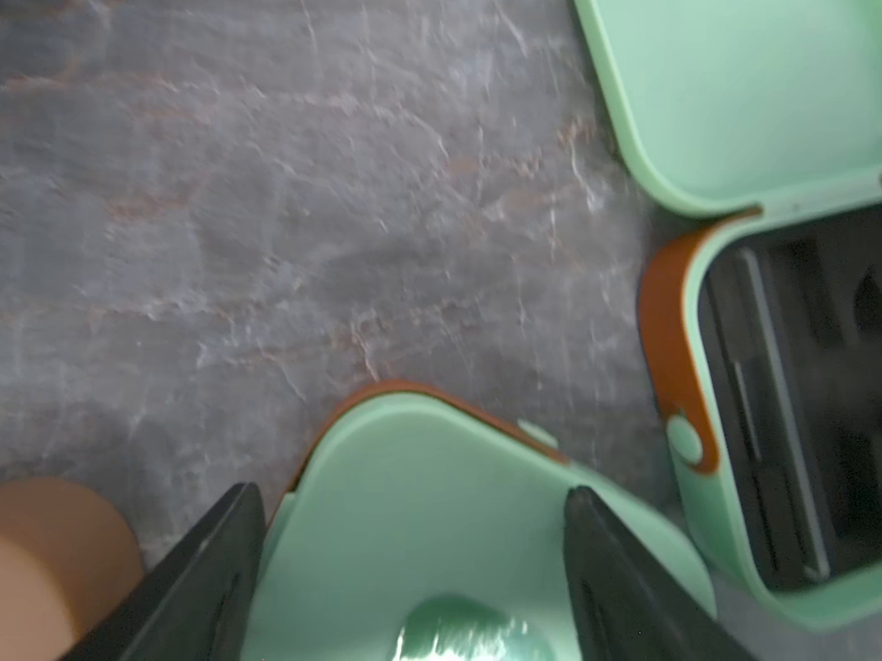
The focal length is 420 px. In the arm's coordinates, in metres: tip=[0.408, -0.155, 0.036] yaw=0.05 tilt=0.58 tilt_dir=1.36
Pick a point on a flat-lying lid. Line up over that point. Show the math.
Flat-lying lid: pixel (762, 74)
Spot straight below the gripper: (408, 513)
Offset right in the picture ≈ 0.126 m
Offset up in the picture ≈ 0.118 m
Picture right, in the arm's axes = (cos(yaw), sin(yaw)) = (cos(0.05), sin(0.05)) = (0.999, 0.050)
Picture up, in the arm's axes = (-sin(yaw), cos(yaw)) = (-0.050, 0.999)
Move = offset right × picture right + offset up × picture up = 0.126 × (0.999, 0.050) + 0.118 × (-0.050, 0.999) = (0.120, 0.124) m
Target = tip + move = (0.408, -0.155) + (0.120, 0.124) = (0.528, -0.031) m
Length of the move = √(0.120² + 0.124²) = 0.173 m
Lined up before the move (within 0.02 m)? 0.173 ≥ 0.02, so no
